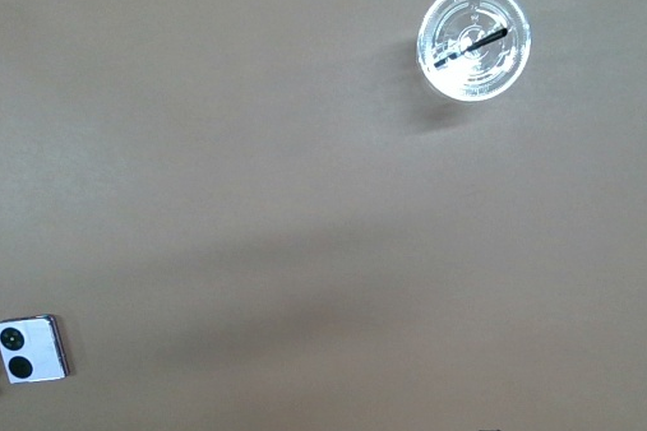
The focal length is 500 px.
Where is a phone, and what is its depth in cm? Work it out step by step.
Pixel: (32, 350)
Opposite edges: (25, 319), (39, 382)
Apparent size = sqrt((39 - 25)**2 + (382 - 319)**2) = 65 px
Physical size ~ 8.7 cm
Distance from the camera = focal length * physical size / apparent size = 500 * 8.7 / 65 = 66.9 cm
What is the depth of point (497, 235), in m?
0.60
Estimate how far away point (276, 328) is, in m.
0.64
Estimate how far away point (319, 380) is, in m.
0.65
